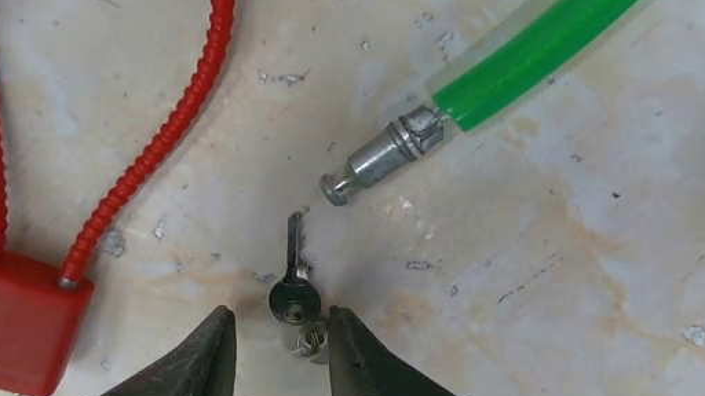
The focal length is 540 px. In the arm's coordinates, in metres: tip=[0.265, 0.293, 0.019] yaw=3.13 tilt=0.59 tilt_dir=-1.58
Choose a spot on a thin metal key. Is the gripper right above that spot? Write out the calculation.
Thin metal key: pixel (293, 300)
Spot straight below the gripper: (285, 313)
Offset right in the picture ≈ 0.002 m
Offset up in the picture ≈ 0.004 m
Picture right, in the arm's axes = (cos(yaw), sin(yaw)) = (cos(3.13), sin(3.13)) = (-1.000, 0.012)
Picture up, in the arm's axes = (-sin(yaw), cos(yaw)) = (-0.012, -1.000)
Move = offset right * picture right + offset up * picture up = 0.002 * (-1.000, 0.012) + 0.004 * (-0.012, -1.000) = (-0.002, -0.004) m
Goal = tip + move = (0.265, 0.293) + (-0.002, -0.004) = (0.263, 0.289) m
Distance to move = sqrt((-0.002)^2 + (-0.004)^2) = 0.004 m
Lined up (within 0.02 m)? 0.004 < 0.02, so yes
